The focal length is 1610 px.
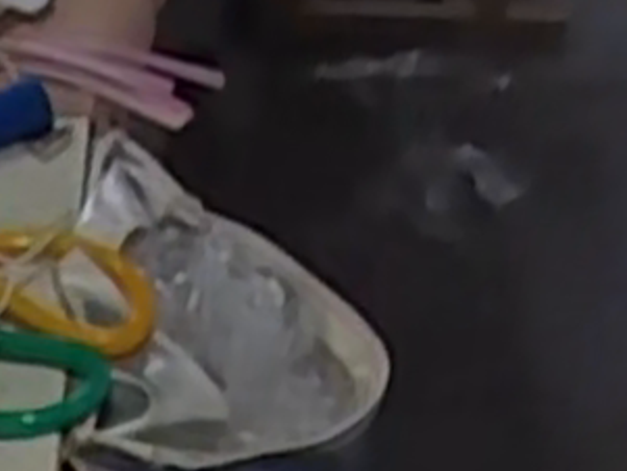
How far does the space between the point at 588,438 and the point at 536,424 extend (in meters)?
0.078

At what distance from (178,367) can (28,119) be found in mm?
165

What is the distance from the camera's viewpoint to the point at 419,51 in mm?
2161

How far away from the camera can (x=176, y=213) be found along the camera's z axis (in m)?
0.724

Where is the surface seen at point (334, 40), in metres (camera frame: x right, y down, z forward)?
(0.028, -0.269, 2.236)

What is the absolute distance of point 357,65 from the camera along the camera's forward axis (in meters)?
2.187

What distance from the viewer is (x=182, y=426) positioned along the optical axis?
0.605 metres

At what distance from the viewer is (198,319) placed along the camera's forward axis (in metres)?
0.672

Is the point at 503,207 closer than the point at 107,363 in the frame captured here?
No

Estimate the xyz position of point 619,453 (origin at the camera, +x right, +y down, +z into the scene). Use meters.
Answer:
(0.336, 0.240, 1.792)

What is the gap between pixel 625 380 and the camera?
1.773 meters

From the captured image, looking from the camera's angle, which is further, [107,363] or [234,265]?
[234,265]

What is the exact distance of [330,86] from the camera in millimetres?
2164

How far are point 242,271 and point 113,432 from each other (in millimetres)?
134

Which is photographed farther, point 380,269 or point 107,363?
point 380,269

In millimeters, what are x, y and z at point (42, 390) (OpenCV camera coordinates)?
(-102, 59, 603)

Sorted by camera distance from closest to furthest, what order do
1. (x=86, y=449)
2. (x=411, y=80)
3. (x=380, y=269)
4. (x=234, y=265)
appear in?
(x=86, y=449) < (x=234, y=265) < (x=380, y=269) < (x=411, y=80)

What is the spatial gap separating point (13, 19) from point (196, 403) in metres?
0.281

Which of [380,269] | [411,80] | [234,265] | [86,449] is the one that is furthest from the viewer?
[411,80]

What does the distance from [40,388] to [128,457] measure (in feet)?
0.145

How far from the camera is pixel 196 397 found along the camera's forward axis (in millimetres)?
611

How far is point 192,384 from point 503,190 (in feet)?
4.448

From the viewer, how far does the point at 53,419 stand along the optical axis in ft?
1.889
